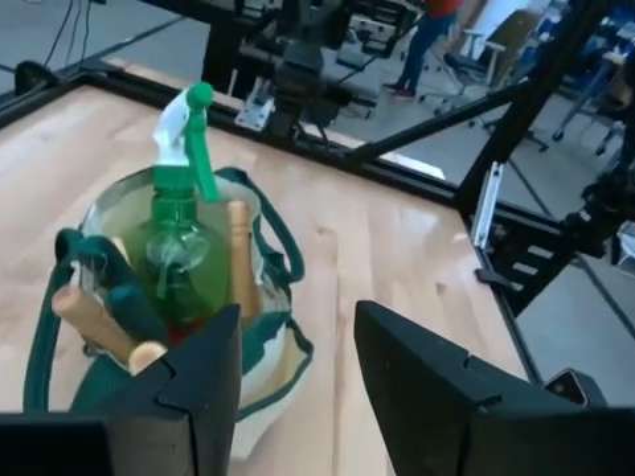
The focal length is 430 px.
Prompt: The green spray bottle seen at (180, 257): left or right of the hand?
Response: Left

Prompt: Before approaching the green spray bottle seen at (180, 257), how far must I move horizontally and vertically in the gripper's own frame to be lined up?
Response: Left: 6.7 cm, then down: 6.3 cm

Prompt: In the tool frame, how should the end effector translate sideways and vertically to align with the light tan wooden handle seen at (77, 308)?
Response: Left: 9.5 cm, then down: 4.3 cm

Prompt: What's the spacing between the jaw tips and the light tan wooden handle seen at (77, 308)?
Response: 13.2 cm

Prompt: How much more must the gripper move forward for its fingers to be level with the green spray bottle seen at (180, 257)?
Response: 19.7 cm

